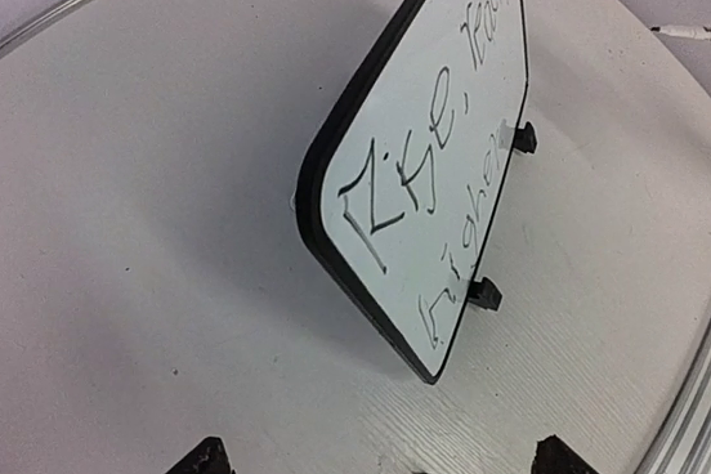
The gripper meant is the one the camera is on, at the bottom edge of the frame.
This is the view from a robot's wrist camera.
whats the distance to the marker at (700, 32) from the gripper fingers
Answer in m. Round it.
0.34
